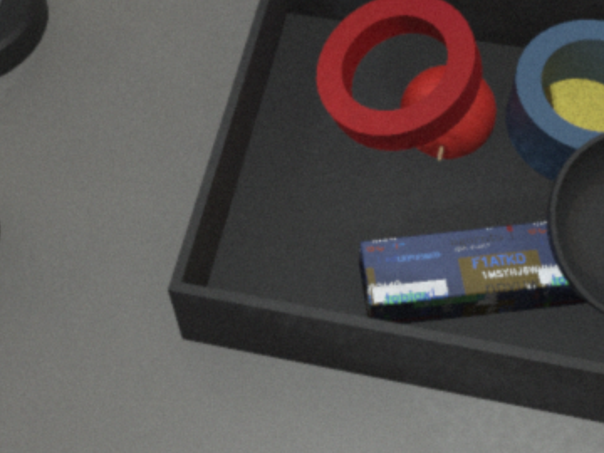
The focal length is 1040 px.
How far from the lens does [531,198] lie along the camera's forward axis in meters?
0.746

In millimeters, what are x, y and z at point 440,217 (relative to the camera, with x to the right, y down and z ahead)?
(99, -7, 741)

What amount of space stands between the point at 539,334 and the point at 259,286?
0.625ft

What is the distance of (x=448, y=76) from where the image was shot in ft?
2.260

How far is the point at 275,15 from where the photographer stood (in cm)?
79.1

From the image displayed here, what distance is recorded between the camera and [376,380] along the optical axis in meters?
0.685

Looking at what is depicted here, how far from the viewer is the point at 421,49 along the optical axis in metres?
0.817

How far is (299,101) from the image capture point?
2.606 ft

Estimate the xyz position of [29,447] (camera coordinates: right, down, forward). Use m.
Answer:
(-0.174, 0.140, 0.668)

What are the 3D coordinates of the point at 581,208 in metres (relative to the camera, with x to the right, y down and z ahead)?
(0.180, -0.011, 0.671)

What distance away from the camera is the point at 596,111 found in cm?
74.9

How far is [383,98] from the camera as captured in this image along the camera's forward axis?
0.794 metres

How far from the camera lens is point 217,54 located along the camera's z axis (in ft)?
2.700
